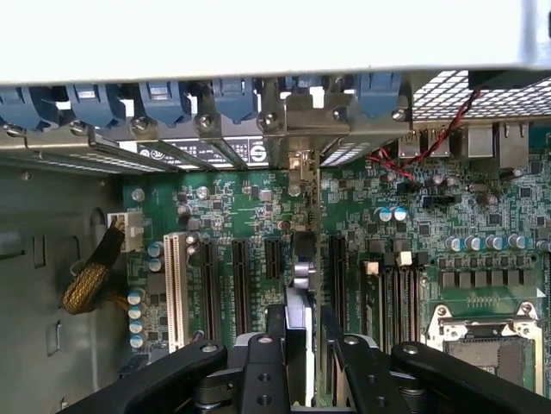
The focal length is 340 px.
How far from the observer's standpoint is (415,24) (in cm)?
6.5

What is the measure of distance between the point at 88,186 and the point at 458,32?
192 millimetres

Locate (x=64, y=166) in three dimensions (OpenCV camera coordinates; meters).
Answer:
(-0.092, -0.020, 0.147)

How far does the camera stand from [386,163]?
0.21m

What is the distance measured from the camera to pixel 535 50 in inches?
2.59

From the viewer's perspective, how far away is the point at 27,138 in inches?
4.19

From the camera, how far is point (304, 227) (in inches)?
8.50

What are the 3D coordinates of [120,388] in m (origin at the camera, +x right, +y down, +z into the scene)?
(-0.036, 0.042, 0.079)

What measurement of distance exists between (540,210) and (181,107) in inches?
9.21

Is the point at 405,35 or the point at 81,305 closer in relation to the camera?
the point at 405,35

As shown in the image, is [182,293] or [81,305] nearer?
[81,305]

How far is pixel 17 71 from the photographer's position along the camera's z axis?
0.07 metres

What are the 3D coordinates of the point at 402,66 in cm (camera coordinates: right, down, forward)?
(2.5, -2.8, 6.6)

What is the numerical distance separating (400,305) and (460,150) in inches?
4.01

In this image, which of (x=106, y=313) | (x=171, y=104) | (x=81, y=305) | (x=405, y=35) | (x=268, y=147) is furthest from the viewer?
(x=106, y=313)

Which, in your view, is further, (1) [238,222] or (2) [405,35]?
(1) [238,222]

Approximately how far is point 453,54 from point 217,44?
0.05 meters

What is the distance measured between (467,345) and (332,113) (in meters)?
0.19

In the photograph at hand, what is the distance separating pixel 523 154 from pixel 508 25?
153 millimetres

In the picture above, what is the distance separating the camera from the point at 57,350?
0.16m

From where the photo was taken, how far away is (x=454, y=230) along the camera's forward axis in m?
0.22

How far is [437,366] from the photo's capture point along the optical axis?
89 millimetres

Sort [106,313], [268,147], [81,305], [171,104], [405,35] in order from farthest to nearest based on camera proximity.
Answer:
[106,313] > [81,305] > [268,147] > [171,104] > [405,35]
